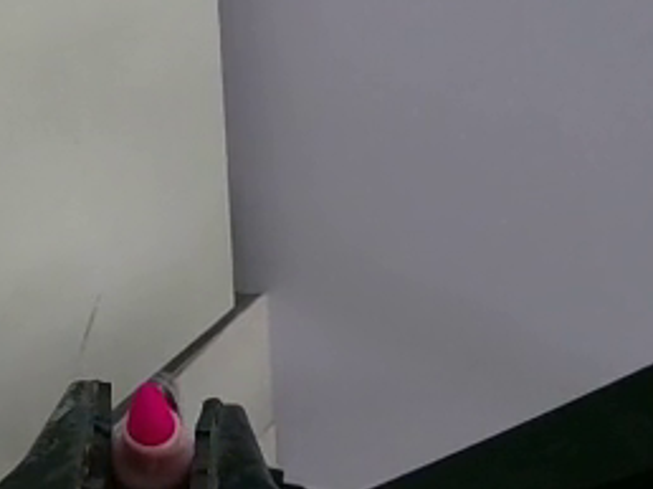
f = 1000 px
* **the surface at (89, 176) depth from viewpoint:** 62.1cm
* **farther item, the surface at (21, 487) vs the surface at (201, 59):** The surface at (201, 59)
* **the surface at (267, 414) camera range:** 93.2cm
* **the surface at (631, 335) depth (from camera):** 82.5cm
